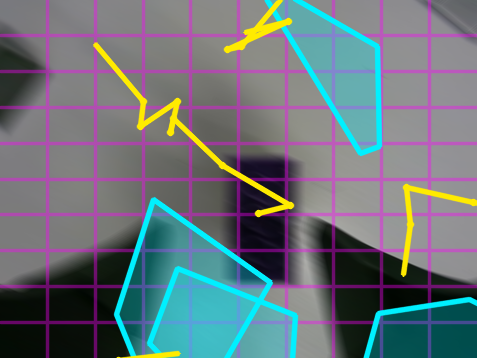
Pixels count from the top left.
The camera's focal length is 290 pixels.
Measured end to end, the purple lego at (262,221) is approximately 63 mm.
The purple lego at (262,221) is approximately 31 mm in width.
